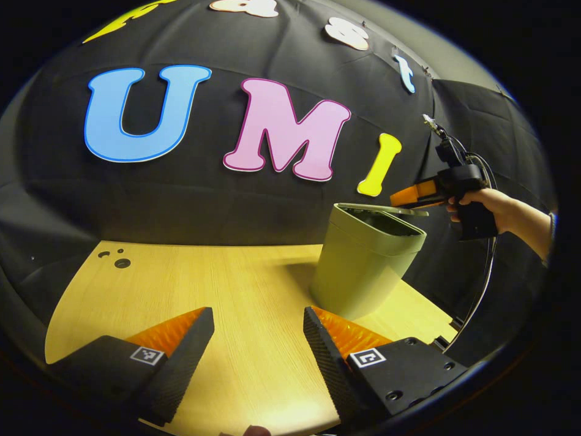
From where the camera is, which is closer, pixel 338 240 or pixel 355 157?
pixel 338 240

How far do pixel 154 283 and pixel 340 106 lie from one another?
805mm

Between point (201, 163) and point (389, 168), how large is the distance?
0.722m

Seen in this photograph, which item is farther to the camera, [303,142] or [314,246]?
[314,246]

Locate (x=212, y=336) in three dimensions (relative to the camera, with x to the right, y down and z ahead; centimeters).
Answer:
(-14.4, 27.1, 30.2)

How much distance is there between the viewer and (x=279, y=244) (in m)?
0.715

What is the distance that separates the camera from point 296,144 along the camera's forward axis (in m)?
0.537

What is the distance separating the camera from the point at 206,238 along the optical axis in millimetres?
588

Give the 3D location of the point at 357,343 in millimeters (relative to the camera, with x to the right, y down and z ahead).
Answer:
(43, 80, 86)

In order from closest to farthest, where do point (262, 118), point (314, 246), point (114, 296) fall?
point (114, 296) → point (262, 118) → point (314, 246)

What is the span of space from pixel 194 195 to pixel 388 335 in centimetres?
69.1

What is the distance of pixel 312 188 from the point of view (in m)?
0.639

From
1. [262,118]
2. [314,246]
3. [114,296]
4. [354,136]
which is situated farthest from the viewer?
[314,246]

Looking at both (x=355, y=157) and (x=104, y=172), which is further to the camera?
(x=355, y=157)

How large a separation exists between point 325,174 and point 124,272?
0.706 meters

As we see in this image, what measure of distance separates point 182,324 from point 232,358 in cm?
27.5

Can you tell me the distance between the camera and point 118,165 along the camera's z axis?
1.149ft

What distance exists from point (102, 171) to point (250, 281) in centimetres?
55.7

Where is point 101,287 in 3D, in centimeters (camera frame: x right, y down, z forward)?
(-46.5, 20.2, 28.6)

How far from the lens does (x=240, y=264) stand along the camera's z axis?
1.874 ft

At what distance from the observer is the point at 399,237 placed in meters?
0.329

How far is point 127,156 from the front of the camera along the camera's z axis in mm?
348

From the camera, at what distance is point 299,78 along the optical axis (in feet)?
1.427
